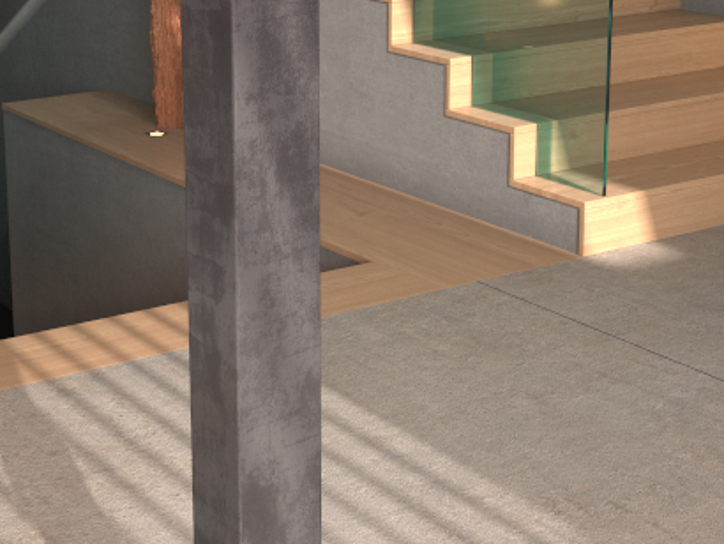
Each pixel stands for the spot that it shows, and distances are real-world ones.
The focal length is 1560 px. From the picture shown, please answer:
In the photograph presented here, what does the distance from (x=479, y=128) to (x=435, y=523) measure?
86.7 inches

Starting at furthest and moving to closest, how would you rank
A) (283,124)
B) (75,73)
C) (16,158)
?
(75,73)
(16,158)
(283,124)

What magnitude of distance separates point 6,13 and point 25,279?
1.81m

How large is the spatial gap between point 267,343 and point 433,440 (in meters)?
1.65

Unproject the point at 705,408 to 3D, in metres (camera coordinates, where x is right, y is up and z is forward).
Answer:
(0.79, -0.31, 3.75)

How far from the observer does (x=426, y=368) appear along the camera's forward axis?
3959 mm

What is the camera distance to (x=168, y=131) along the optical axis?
6.45 metres

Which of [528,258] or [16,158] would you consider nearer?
[528,258]

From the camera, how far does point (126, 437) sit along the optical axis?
353 centimetres

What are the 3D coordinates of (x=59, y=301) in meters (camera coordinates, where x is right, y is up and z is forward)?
(-1.33, -0.13, 6.83)

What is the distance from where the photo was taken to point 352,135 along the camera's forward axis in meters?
5.73

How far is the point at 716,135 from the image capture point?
5.54 meters

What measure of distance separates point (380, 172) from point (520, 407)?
80.1 inches

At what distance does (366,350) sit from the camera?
4069 millimetres

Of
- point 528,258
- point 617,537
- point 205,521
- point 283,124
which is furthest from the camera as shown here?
point 528,258

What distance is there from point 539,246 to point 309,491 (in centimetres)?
300

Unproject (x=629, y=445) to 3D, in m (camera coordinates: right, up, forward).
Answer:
(0.58, -0.37, 3.54)

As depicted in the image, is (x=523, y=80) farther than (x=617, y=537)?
Yes

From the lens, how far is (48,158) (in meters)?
6.67

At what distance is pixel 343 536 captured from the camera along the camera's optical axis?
3.11 m

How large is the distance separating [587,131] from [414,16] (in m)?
0.90

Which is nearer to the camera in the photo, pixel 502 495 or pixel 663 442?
pixel 502 495

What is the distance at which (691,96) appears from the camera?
17.9 feet
